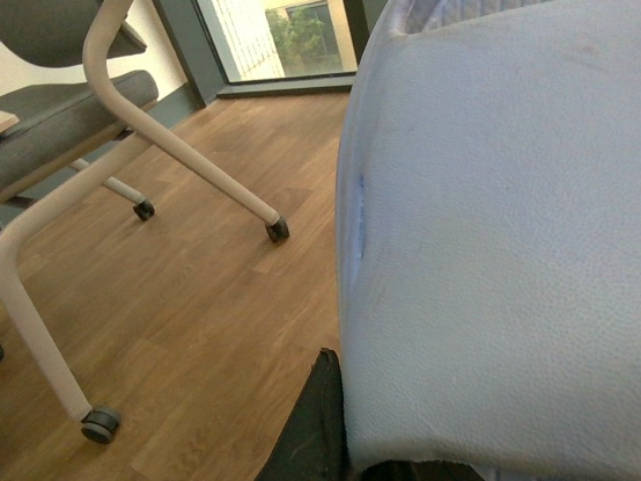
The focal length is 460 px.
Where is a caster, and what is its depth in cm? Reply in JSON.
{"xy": [101, 425], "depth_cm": 74.1}
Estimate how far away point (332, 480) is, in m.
0.06
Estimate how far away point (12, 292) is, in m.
0.67
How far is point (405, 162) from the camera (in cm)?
8.2
